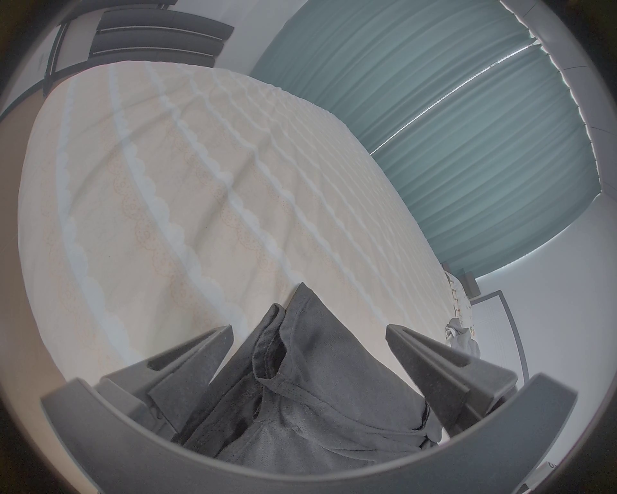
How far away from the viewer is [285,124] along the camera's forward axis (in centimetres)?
34.7

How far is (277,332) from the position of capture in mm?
126

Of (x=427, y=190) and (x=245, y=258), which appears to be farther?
(x=427, y=190)

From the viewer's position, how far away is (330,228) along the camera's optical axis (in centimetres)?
26.6

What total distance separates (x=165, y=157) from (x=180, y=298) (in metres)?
0.143

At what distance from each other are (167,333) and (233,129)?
273mm

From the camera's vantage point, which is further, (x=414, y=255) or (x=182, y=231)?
(x=414, y=255)

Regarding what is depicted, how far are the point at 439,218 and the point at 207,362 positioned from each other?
1812mm

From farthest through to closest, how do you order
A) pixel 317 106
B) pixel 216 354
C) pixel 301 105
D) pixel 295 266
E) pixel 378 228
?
pixel 317 106
pixel 301 105
pixel 378 228
pixel 295 266
pixel 216 354

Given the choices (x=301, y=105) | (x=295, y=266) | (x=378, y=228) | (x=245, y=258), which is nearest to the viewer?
(x=245, y=258)

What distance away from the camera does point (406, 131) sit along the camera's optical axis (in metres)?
1.089

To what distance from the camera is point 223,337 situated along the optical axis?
0.083m

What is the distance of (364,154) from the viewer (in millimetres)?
903

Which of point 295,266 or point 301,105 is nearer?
point 295,266

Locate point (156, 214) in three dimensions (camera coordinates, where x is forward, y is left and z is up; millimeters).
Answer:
(107, 125, 27)

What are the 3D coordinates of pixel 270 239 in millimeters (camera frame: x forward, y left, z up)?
(179, 40, 9)

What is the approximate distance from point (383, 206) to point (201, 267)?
597mm

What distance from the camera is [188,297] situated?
10.5 cm

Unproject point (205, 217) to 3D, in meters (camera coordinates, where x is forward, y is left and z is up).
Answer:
(0.137, 0.094, 0.027)

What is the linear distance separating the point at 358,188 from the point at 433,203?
1.306 m

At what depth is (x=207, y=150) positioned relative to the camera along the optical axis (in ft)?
0.545

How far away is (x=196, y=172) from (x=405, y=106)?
162.7 centimetres

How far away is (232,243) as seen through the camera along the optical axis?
0.487 feet
